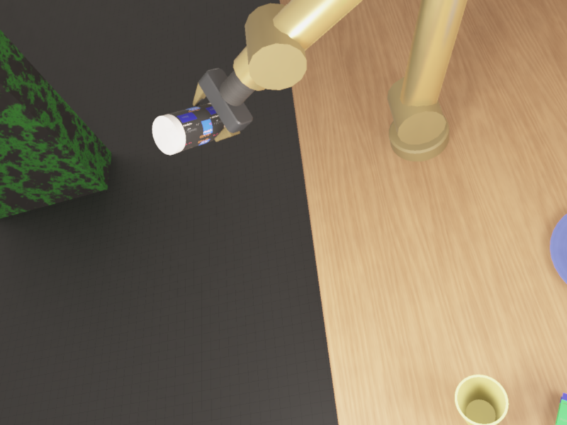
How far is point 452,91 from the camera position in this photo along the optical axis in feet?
3.780

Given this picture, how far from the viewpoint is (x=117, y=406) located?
1.773 meters

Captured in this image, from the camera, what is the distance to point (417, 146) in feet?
3.483

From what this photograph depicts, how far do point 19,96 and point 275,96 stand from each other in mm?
1004

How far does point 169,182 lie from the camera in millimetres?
2242

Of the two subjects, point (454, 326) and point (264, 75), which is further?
point (454, 326)

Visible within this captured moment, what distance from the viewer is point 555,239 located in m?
0.903

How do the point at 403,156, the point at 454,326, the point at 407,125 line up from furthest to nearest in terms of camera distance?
the point at 403,156, the point at 407,125, the point at 454,326

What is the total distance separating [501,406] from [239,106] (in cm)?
63.4

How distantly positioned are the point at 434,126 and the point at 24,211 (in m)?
2.018

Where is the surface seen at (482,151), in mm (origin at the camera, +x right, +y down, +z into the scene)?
(392, -121, 1053)

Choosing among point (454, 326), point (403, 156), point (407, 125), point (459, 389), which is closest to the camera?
point (459, 389)

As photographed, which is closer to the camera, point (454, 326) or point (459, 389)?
point (459, 389)

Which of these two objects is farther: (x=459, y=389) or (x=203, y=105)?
(x=203, y=105)

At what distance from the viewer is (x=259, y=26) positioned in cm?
82.1

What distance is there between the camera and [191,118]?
95.3 centimetres

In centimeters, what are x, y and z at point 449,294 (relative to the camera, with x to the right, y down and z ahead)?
(28.7, 14.1, 92.2)

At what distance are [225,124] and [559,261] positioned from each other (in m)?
0.611

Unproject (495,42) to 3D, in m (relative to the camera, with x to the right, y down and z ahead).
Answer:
(0.472, -0.380, 1.190)

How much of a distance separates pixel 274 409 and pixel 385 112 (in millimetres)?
961

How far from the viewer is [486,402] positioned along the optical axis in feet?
2.669

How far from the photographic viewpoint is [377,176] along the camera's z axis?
43.06 inches

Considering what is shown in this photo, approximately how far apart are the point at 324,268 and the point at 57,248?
5.196 feet
